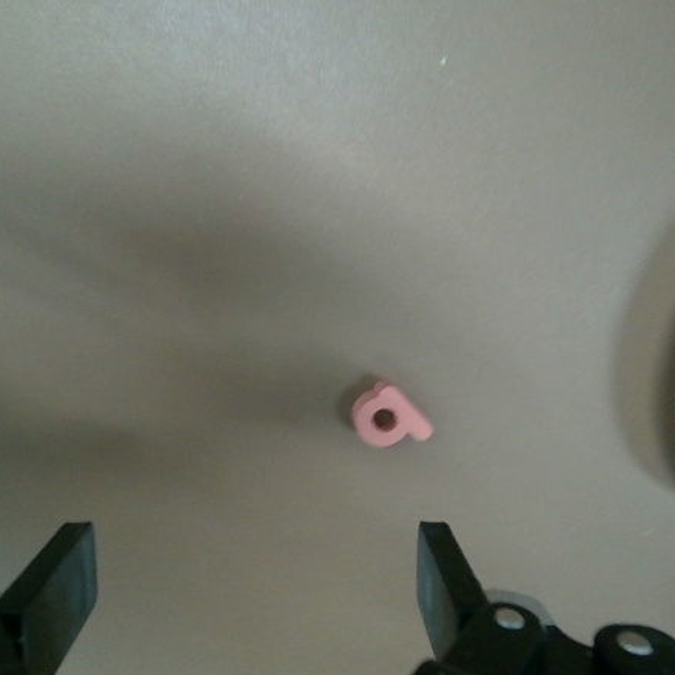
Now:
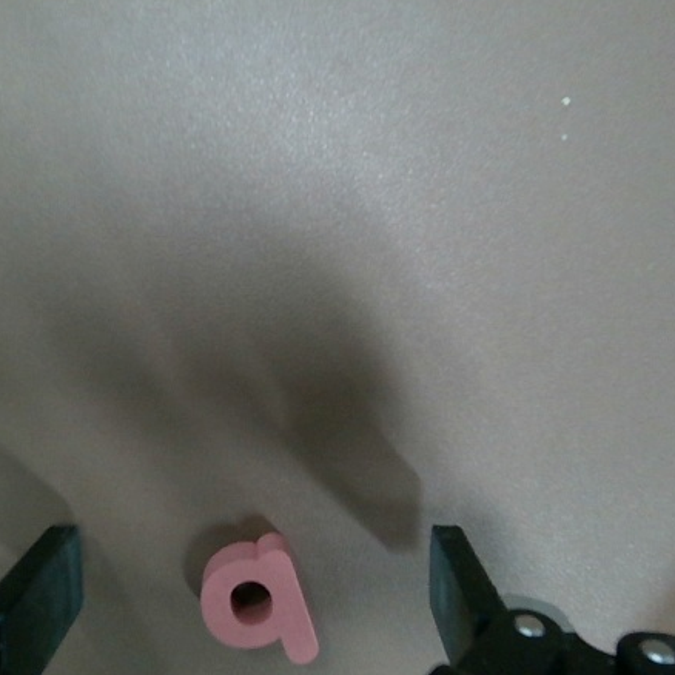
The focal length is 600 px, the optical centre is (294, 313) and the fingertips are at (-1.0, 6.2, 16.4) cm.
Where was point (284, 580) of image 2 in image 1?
[397, 400]
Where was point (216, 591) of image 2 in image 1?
[363, 423]
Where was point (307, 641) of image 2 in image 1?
[424, 427]
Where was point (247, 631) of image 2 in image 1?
[389, 435]
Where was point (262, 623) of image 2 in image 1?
[395, 428]
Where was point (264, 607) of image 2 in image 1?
[393, 419]
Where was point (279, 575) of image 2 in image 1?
[393, 399]
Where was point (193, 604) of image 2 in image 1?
[351, 436]
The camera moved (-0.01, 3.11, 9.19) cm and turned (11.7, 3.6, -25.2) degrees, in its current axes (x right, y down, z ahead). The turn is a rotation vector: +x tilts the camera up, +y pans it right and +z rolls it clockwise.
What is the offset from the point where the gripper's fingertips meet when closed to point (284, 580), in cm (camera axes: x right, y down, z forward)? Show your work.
Match in image 1: (397, 400)
Lens distortion: small
With the camera's turn undone = (397, 400) rotated by (-11.7, -3.6, 25.2) degrees = (288, 556)
Parallax in y = 556 - 580 = -24 px
Pixels from centre = 556 - 313 = 243 px
Depth = (focal length * move down - pixels from centre * move ahead) / parallax = (600 * 3.11 - 243 * 9.19) / (-24) = (1866 - 2233.17) / (-24) = -367.17 / (-24) = 15.3 cm
Right of the camera = (x - centre x) * depth / focal length = (284 - 294) * 15.3 / 600 = -0.3 cm
Down from the camera = (y - centre y) * depth / focal length = (580 - 313) * 15.3 / 600 = 6.8 cm
Offset = (right, down, depth) - fingertips = (-0.3, 6.8, 15.3) - (-1.0, 6.2, 16.4) = (0.7, 0.6, -1.1) cm
Between the fingers? yes
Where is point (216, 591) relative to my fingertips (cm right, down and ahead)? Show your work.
Match in image 1: (363, 423)
Lens distortion: small
With the camera's turn undone = (363, 423) rotated by (-11.7, -3.6, 25.2) degrees = (245, 564)
Parallax in x = 245 - 216 = 29 px
Pixels from centre = 245 - 294 = -49 px
Depth = (focal length * move right - pixels from centre * move ahead) / parallax = (600 * (-0.01) - (-49) * 9.19) / 29 = (-6 - (-450.31)) / 29 = 444.31 / 29 = 15.3 cm
Right of the camera = (x - centre x) * depth / focal length = (216 - 294) * 15.3 / 600 = -2.0 cm
Down from the camera = (y - centre y) * depth / focal length = (591 - 313) * 15.3 / 600 = 7.1 cm
Offset = (right, down, depth) - fingertips = (-2.0, 7.1, 15.3) - (-1.0, 6.2, 16.4) = (-1.0, 0.9, -1.1) cm
Between the fingers? yes
